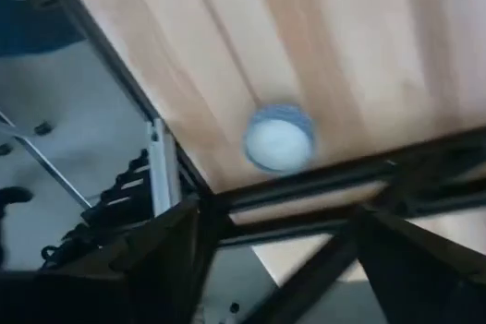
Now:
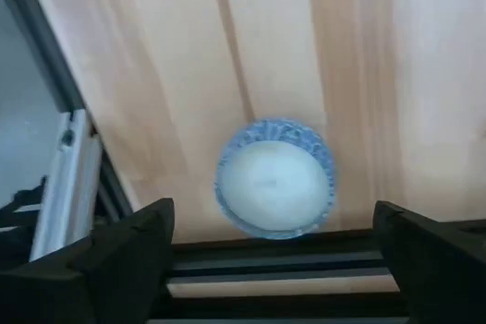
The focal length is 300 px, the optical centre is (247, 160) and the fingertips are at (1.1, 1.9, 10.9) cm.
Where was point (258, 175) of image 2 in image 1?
[267, 140]
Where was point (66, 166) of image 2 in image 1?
[158, 155]
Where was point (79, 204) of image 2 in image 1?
[170, 176]
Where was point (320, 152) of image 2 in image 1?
[299, 121]
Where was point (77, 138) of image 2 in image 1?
[160, 136]
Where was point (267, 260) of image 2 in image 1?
[287, 189]
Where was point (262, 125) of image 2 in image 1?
[264, 110]
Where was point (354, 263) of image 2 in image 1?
[342, 182]
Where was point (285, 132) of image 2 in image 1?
[277, 113]
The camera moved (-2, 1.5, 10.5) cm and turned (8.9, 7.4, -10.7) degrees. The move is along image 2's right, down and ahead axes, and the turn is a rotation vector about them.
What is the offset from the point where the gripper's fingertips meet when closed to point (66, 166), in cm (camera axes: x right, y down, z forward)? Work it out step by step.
Same point in image 1: (158, 155)
Lens distortion: small
Without the rotation = (158, 155) rotated by (-8.9, -7.4, 10.7) degrees = (112, 181)
Shift in x = 112 - 66 = 46 px
Pixels from centre = 112 - 247 = -135 px
Depth = (focal length * move right - pixels from centre * move ahead) / shift = (300 * (-2) - (-135) * 10.5) / 46 = (-600 - (-1417.5)) / 46 = 817.5 / 46 = 17.8 cm
Right of the camera = (x - centre x) * depth / focal length = (66 - 247) * 17.8 / 300 = -10.7 cm
Down from the camera = (y - centre y) * depth / focal length = (166 - 160) * 17.8 / 300 = 0.4 cm
Offset = (right, down, depth) - fingertips = (-10.7, 0.4, 17.8) - (1.1, 1.9, 10.9) = (-11.8, -1.5, 6.9) cm
If I closed now, would that point be between the fingertips? no
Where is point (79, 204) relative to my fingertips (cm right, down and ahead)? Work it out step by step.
Same point in image 1: (170, 176)
Lens distortion: small
Without the rotation = (170, 176) rotated by (-8.9, -7.4, 10.7) degrees = (119, 206)
Shift in x = 119 - 79 = 40 px
Pixels from centre = 119 - 247 = -128 px
Depth = (focal length * move right - pixels from centre * move ahead) / shift = (300 * (-2) - (-128) * 10.5) / 40 = (-600 - (-1344)) / 40 = 744 / 40 = 18.6 cm
Right of the camera = (x - centre x) * depth / focal length = (79 - 247) * 18.6 / 300 = -10.4 cm
Down from the camera = (y - centre y) * depth / focal length = (204 - 160) * 18.6 / 300 = 2.7 cm
Offset = (right, down, depth) - fingertips = (-10.4, 2.7, 18.6) - (1.1, 1.9, 10.9) = (-11.5, 0.8, 7.7) cm
If I closed now, would that point be between the fingertips? no
